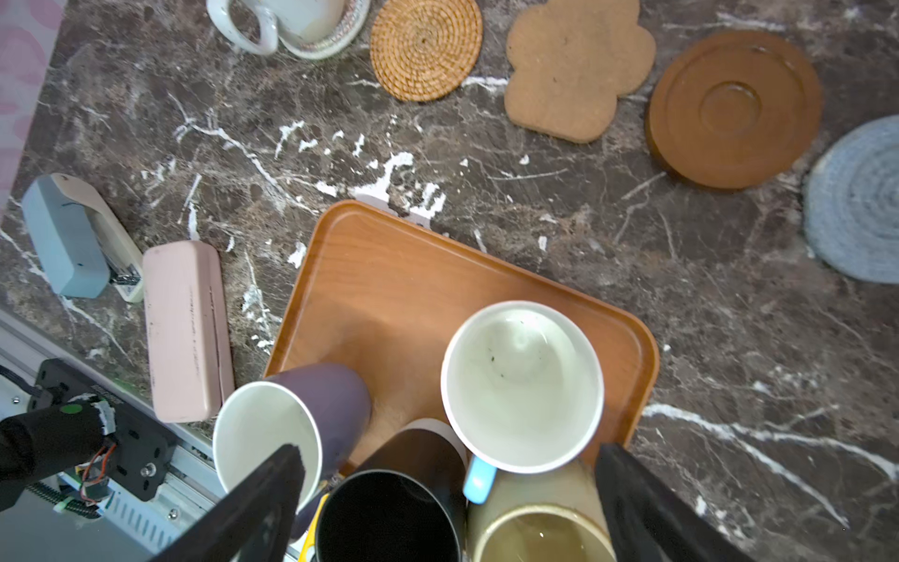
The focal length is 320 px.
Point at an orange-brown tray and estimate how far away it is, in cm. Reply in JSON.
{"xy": [389, 272], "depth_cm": 29.0}
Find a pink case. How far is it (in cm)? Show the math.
Pixel: (187, 330)
Endpoints: (179, 241), (196, 421)
Apparent size = sqrt((196 - 179)**2 + (421 - 241)**2) = 181 px
Real size ~ 16.2 cm
Distance = focal length * real size / apparent size = 320 * 16.2 / 181 = 28.6 cm
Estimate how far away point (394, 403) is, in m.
0.286
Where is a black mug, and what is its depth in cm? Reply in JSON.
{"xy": [389, 506], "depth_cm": 23.3}
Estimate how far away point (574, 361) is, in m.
0.172
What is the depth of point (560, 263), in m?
0.263
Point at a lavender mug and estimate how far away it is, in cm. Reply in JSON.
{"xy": [316, 404], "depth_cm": 21.8}
